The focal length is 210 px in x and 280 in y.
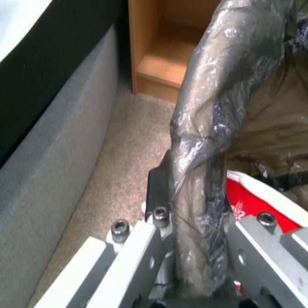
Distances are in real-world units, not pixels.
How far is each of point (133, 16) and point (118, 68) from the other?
4.31 inches

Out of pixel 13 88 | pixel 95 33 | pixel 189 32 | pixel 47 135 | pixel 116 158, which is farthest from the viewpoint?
pixel 189 32

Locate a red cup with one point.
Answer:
(251, 201)

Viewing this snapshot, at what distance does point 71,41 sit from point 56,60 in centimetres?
4.6

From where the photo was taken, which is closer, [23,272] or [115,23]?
[23,272]

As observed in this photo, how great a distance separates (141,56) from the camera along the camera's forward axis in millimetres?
633

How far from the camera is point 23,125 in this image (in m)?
0.294

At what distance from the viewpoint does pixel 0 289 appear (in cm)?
30.1

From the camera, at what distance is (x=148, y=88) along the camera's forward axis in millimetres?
653

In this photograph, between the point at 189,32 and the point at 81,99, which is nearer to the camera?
the point at 81,99

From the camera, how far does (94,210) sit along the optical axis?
0.468m

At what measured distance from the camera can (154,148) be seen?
558mm

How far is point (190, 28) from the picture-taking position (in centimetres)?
74.0

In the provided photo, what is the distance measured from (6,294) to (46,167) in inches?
5.89

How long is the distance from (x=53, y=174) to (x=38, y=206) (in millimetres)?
45

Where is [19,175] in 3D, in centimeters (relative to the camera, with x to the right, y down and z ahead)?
(-18.5, 2.2, 29.5)

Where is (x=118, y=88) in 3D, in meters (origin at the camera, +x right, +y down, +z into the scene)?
(-0.111, -0.153, 0.666)

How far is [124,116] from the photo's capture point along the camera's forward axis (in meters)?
0.613
